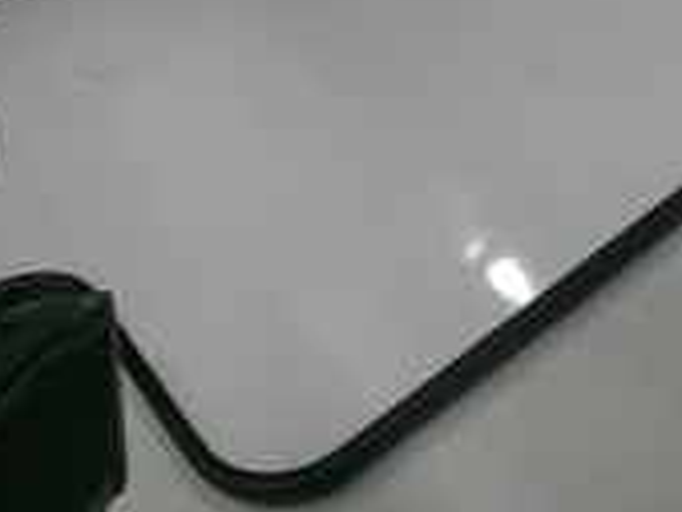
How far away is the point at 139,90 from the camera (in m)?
0.224

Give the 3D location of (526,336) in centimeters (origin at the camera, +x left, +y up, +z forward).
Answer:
(-3.2, -1.4, 15.0)

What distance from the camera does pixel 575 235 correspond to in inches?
6.24

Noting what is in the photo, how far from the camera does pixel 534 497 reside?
13.2 centimetres

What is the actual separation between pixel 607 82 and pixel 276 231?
7.7cm

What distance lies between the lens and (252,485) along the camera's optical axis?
144 millimetres

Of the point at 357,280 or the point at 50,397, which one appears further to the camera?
the point at 357,280

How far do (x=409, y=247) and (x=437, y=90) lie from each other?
0.046 metres

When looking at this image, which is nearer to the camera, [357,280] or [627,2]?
[357,280]

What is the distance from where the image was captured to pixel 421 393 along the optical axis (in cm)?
14.6

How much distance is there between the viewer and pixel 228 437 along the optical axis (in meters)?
0.152

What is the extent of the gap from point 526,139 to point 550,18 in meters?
0.041

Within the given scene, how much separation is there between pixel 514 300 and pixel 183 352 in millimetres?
61

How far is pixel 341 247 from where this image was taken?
172 mm

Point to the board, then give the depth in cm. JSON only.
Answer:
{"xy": [397, 118], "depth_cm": 19.2}

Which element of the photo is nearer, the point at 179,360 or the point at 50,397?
the point at 50,397

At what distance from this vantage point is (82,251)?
19.1cm

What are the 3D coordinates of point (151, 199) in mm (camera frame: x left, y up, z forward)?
(40, 12, 196)
